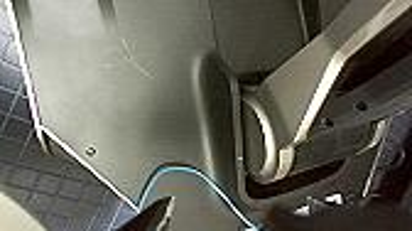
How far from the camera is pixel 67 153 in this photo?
10.30 inches

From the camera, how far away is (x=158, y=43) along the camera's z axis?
28.0cm

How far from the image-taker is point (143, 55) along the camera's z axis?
27.4 cm

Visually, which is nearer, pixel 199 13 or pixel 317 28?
pixel 199 13

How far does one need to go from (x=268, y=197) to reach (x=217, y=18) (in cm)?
28.3

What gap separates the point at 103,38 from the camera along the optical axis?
0.848 ft

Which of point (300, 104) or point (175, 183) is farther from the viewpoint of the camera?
point (175, 183)

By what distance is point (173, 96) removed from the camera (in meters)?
0.289

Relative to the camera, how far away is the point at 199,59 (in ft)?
0.967

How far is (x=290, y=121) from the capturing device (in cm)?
21.8

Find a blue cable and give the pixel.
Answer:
(185, 168)

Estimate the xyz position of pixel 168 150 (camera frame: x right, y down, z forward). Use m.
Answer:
(-0.046, 0.040, 0.292)

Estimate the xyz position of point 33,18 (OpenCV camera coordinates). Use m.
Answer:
(-0.181, -0.110, 0.233)

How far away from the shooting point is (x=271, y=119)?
24.2 centimetres

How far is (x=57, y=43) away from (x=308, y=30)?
0.376m

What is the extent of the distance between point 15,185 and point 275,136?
60.1 cm

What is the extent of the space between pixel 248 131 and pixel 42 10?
268mm

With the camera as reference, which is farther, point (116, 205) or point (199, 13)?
point (116, 205)
